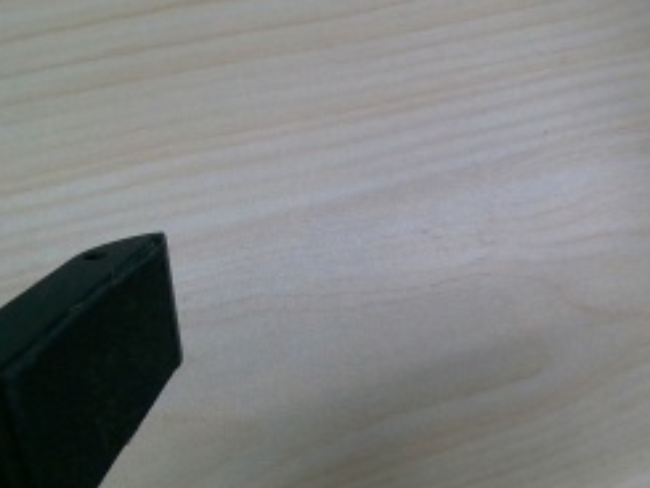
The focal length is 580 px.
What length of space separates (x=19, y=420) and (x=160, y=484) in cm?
8.8

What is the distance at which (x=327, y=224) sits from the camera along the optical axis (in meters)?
0.160

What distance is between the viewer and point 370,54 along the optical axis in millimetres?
178

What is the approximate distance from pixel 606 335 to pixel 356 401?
0.066 meters

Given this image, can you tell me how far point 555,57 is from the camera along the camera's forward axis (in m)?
0.171

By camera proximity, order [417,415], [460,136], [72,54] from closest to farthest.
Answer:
1. [417,415]
2. [460,136]
3. [72,54]

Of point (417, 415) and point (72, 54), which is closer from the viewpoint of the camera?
point (417, 415)

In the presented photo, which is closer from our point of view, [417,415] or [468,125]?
[417,415]

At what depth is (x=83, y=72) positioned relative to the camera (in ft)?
0.612

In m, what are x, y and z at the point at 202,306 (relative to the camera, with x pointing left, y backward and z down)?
(0.031, -0.155, 0.016)

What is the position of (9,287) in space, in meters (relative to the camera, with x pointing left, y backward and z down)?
(0.081, -0.163, 0.012)

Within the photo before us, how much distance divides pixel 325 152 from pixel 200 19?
63mm

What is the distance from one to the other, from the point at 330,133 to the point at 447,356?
0.237ft

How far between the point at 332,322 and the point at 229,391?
3.0 centimetres

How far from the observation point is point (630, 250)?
0.146 meters

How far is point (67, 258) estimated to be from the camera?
0.165 meters

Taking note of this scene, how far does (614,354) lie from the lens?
13.7 centimetres

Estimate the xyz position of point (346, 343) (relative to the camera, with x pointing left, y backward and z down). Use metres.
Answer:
(-0.006, -0.147, 0.025)

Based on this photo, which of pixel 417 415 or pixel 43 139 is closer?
pixel 417 415

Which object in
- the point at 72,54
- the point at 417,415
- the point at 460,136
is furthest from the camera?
the point at 72,54

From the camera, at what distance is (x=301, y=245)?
0.158 metres

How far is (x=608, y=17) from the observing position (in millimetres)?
174

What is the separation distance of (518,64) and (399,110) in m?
0.040
